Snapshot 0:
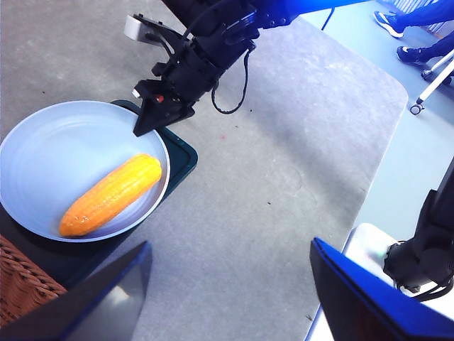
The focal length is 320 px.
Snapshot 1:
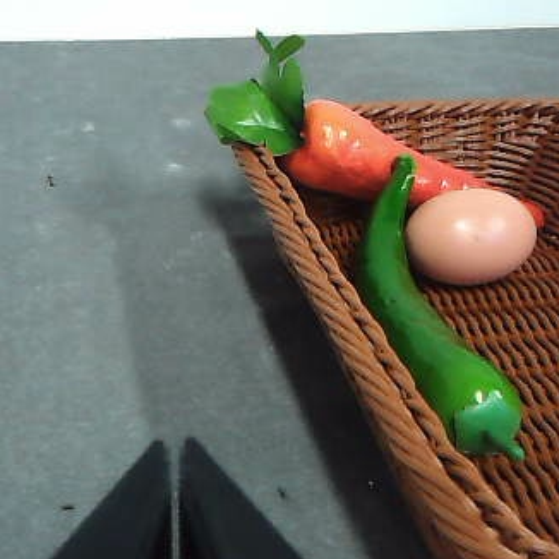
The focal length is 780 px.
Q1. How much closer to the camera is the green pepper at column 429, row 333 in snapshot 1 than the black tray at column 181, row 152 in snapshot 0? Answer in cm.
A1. 21.6 centimeters.

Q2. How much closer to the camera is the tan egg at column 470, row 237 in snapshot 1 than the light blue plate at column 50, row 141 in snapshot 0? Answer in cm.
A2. 10.3 centimeters.

